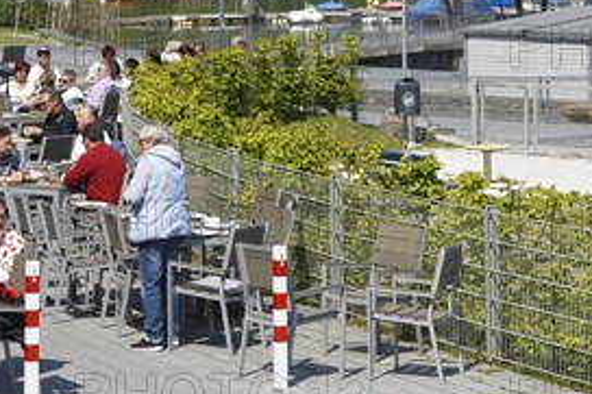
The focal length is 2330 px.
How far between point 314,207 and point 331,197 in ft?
1.38

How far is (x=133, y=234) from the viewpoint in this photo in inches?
643

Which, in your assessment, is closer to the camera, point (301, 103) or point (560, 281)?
point (560, 281)

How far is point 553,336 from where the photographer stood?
50.8 ft

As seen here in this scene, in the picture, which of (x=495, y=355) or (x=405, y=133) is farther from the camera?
(x=405, y=133)

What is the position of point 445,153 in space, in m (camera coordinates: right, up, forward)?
(2.10, 0.61, 32.79)

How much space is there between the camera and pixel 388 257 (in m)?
16.2

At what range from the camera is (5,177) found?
20046 mm

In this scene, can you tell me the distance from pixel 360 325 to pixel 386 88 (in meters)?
28.3

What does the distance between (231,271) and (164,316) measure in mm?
586

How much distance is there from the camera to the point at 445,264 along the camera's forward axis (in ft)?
50.6

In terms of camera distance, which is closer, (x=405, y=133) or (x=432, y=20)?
(x=405, y=133)

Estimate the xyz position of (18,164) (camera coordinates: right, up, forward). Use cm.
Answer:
(-253, 30, 2123)

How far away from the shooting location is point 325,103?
2940 centimetres

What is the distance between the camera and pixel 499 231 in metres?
15.9

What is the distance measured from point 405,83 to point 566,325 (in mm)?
19348

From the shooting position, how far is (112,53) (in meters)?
29.9

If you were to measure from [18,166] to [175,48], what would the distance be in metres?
10.6

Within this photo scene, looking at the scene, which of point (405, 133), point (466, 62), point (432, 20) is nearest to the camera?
point (405, 133)

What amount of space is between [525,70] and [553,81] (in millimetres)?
8421

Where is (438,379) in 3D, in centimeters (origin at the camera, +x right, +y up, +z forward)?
(94, -121, 1545)

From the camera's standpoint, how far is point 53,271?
18.3 metres

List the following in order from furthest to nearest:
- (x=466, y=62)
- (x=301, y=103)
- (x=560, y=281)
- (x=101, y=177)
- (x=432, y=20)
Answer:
(x=432, y=20) → (x=466, y=62) → (x=301, y=103) → (x=101, y=177) → (x=560, y=281)
